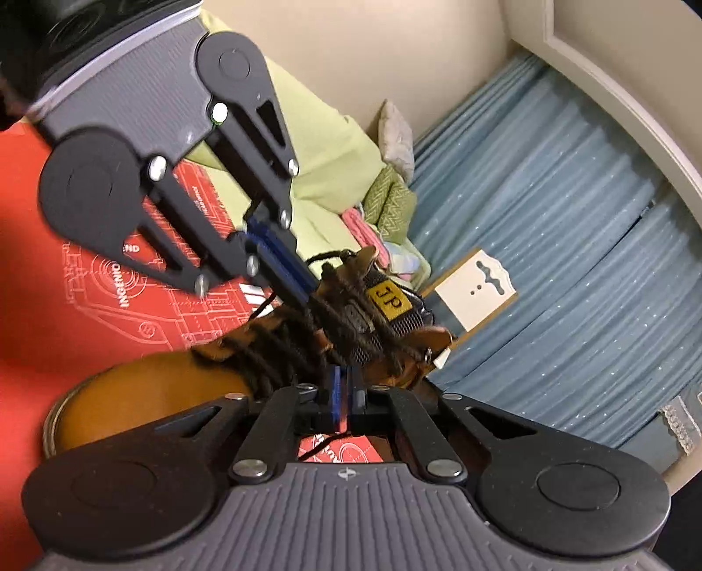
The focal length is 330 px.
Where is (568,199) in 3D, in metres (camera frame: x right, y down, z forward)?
(1.536, -0.695, 1.842)

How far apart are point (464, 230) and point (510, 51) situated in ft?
5.277

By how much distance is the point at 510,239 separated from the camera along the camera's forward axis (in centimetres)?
206.9

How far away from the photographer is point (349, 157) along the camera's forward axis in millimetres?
1570

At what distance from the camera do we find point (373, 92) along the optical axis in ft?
5.483

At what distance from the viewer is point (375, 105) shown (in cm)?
177.2

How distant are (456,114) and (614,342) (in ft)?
6.672

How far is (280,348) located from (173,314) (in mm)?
166

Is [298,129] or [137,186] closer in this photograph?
[137,186]

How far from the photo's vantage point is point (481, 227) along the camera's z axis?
210.9 cm

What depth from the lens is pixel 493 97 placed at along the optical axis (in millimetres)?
1949

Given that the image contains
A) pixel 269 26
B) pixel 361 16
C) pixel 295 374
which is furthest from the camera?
pixel 361 16

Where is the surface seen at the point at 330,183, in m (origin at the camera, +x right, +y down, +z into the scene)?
(-0.097, -0.602, 1.642)

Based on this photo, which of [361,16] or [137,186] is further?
[361,16]

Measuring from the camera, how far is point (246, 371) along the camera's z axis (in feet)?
0.554

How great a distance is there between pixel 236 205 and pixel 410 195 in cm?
123.1

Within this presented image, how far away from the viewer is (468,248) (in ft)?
7.081

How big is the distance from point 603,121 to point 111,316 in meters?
2.843

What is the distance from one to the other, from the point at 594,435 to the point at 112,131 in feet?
8.944

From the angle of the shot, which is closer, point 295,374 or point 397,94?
point 295,374

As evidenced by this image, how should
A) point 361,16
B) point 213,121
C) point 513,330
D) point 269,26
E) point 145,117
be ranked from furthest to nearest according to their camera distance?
point 513,330, point 361,16, point 269,26, point 213,121, point 145,117

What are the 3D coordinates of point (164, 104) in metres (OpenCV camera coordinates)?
(-0.072, -0.076, 0.096)

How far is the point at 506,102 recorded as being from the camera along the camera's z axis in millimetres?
1925
